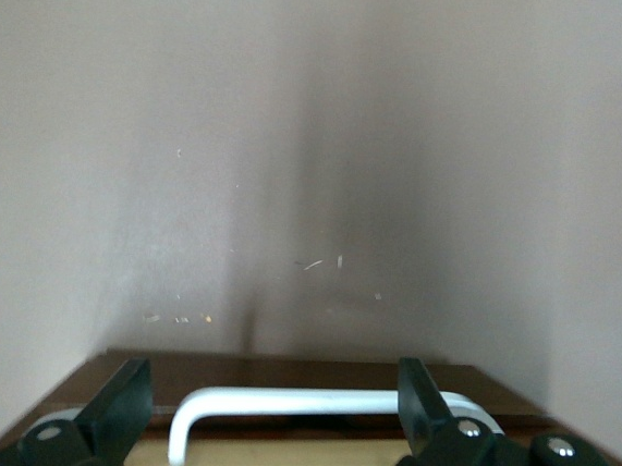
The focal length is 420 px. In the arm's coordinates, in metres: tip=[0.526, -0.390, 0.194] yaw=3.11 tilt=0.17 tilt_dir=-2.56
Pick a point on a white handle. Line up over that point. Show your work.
White handle: pixel (207, 401)
Spot straight below the gripper: (258, 283)
Offset right in the picture ≈ -0.031 m
Offset up in the picture ≈ -0.032 m
Picture right, in the arm's axes = (cos(yaw), sin(yaw)) = (cos(3.11), sin(3.11)) = (-1.000, 0.032)
Picture up, in the arm's axes = (-sin(yaw), cos(yaw)) = (-0.032, -1.000)
Move = offset right × picture right + offset up × picture up = -0.031 × (-1.000, 0.032) + (-0.032) × (-0.032, -1.000) = (0.032, 0.031) m
New position = tip + move = (0.526, -0.390) + (0.032, 0.031) = (0.558, -0.359) m
Distance to move = √(0.032² + 0.031²) = 0.045 m
Lined up before moving (within 0.02 m)? 0.045 ≥ 0.02, so no
